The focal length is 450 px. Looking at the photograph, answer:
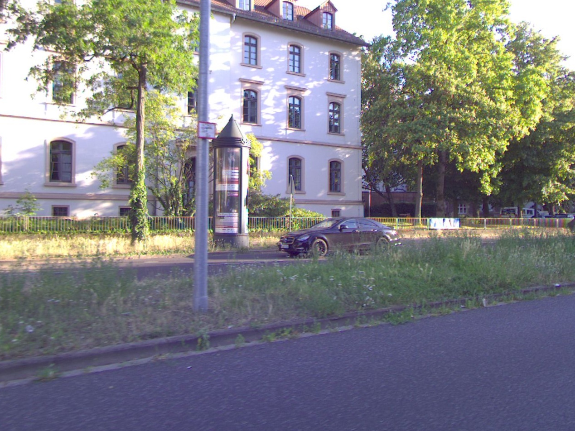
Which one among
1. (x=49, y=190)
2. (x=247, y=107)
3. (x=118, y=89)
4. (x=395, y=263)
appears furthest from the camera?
(x=247, y=107)

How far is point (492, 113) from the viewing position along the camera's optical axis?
88.3ft

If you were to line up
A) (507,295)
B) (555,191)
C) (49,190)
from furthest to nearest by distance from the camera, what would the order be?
(555,191) → (49,190) → (507,295)

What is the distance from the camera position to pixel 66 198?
23301 mm

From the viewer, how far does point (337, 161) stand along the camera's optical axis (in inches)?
1302

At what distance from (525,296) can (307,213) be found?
18431 millimetres

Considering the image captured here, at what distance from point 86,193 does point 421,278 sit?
21.1 m

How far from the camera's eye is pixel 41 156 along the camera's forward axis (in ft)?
74.4

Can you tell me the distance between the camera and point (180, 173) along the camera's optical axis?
1031 inches

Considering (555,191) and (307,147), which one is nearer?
(307,147)

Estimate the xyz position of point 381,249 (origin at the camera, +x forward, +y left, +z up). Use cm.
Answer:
(990, -203, -70)

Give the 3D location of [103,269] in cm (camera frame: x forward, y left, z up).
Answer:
(572, 240, -68)

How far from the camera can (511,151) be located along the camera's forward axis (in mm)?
35334

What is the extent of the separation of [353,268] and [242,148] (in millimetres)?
11400

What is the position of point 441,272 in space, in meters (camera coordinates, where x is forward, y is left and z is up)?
(7.66, -2.55, -0.91)

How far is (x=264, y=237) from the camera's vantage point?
20.0 m

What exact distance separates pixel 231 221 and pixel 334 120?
1957 centimetres

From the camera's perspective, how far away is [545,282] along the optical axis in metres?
8.41

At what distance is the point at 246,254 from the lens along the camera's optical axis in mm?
15656

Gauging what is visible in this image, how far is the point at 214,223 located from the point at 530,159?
27.6m

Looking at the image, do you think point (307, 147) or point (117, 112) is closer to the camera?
point (117, 112)

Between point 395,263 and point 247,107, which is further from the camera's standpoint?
point 247,107

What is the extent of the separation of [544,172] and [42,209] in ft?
116
